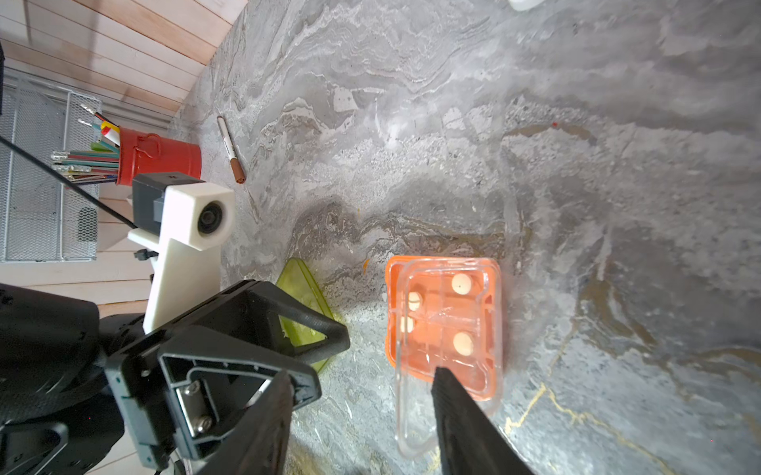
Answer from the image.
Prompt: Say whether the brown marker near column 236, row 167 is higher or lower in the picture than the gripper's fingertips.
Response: Higher

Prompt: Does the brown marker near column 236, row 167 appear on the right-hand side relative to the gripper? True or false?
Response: False

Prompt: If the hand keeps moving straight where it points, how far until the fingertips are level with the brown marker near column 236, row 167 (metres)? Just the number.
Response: 0.307

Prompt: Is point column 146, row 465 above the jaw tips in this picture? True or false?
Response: False

